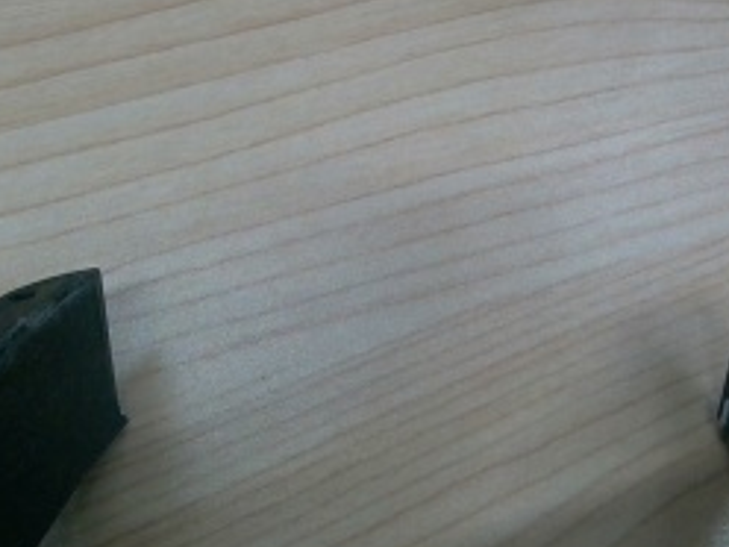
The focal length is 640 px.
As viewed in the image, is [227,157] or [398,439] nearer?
[398,439]

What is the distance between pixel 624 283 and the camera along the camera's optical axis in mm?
109

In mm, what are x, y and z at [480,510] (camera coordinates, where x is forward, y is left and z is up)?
(93, -17, -35)

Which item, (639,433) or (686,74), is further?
(686,74)

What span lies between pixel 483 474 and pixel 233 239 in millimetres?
57

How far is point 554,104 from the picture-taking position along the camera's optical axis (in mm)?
125

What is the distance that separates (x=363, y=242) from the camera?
0.112 m

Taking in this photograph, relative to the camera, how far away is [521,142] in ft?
0.398

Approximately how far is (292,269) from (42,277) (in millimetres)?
43

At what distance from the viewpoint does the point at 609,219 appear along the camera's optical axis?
114mm

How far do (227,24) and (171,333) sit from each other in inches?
2.67

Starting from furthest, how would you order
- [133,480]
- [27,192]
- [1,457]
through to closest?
[27,192] → [133,480] → [1,457]

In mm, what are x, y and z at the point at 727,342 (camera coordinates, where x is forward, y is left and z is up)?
(105, -60, -11)

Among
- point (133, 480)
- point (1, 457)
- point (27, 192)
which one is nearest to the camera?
point (1, 457)

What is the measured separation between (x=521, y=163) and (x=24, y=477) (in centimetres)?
9.4

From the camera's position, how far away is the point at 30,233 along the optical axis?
11.1cm

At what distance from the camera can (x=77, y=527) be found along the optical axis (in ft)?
0.299

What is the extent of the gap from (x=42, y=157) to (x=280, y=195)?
45 mm

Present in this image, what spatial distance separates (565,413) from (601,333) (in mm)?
15

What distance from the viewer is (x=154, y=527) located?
91 mm

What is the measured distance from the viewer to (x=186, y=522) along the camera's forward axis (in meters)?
0.092

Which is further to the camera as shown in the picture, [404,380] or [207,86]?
[207,86]

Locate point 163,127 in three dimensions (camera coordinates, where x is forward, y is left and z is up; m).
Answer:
(0.121, 0.038, 0.028)
